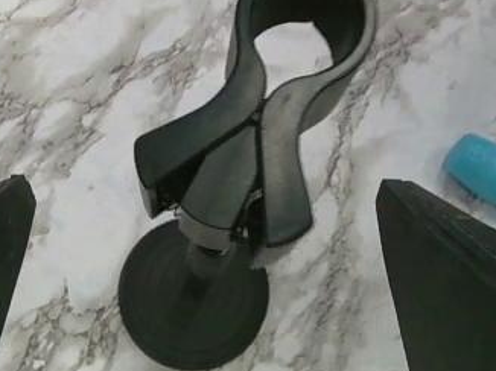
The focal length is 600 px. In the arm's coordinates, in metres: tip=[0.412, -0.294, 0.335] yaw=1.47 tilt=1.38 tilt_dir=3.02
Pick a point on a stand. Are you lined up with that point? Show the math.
Stand: pixel (224, 163)
Going straight down, the gripper lands at: (203, 214)
Error right in the image ~ 0.005 m
Error up in the image ~ 0.014 m
Image right, in the arm's axes = (cos(yaw), sin(yaw)) = (cos(1.47), sin(1.47)) = (0.101, 0.995)
Image up, in the arm's axes = (-sin(yaw), cos(yaw)) = (-0.995, 0.101)
Move = error right * image right + error up * image up = 0.005 * (0.101, 0.995) + 0.014 * (-0.995, 0.101) = (-0.013, 0.006) m
Target = tip + move = (0.412, -0.294) + (-0.013, 0.006) = (0.399, -0.288) m
Distance to move = sqrt((-0.013)**2 + 0.006**2) = 0.014 m
Lined up (within 0.02 m)? 0.014 < 0.02, so yes
